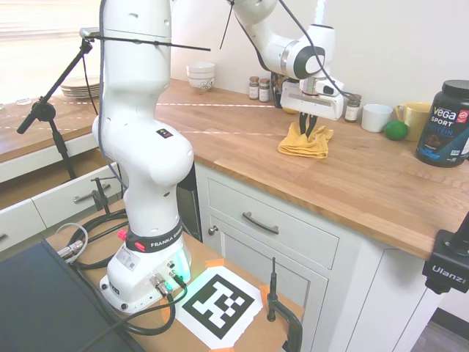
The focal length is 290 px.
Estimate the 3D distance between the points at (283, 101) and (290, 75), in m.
0.172
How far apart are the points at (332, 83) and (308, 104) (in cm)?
9.4
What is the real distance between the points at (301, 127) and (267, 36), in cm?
31.9
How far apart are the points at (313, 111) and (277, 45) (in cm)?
23.7
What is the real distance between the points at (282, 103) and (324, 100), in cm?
14.4
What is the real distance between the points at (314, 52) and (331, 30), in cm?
9.5
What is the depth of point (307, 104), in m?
0.911
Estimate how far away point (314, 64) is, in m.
0.768
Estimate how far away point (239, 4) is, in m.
0.591
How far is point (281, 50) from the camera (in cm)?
77.6
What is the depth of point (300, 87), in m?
0.879
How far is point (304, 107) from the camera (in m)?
0.922
